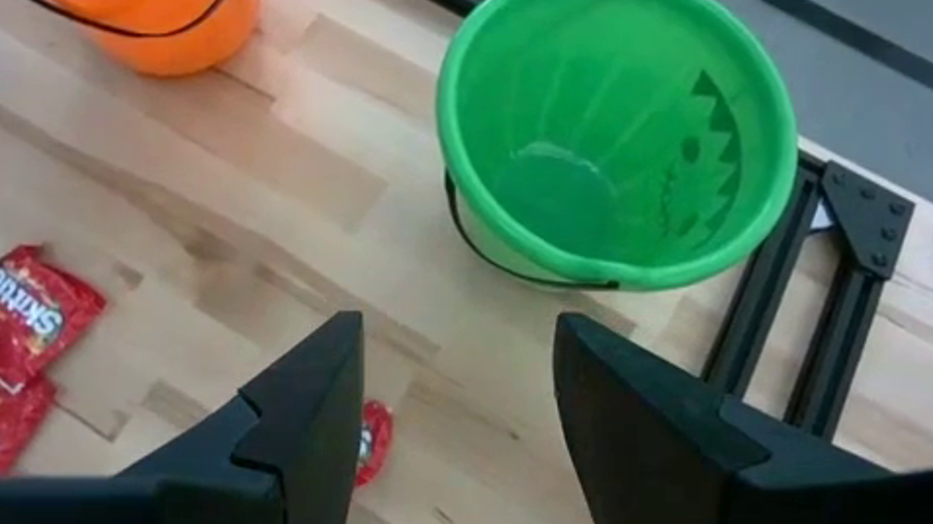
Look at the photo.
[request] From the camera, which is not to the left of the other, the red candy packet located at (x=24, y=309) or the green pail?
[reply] The green pail
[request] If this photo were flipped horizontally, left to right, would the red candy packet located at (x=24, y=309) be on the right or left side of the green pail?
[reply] Right
